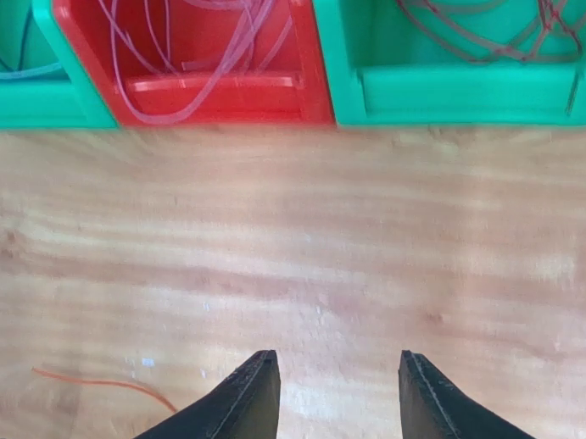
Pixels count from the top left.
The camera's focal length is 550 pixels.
Is the green bin at (404,84) closer to the image's right edge than to its left edge?
Yes
Which half of the photo could you skip when looking for the part of the green bin at (404,84), right or left?
Left
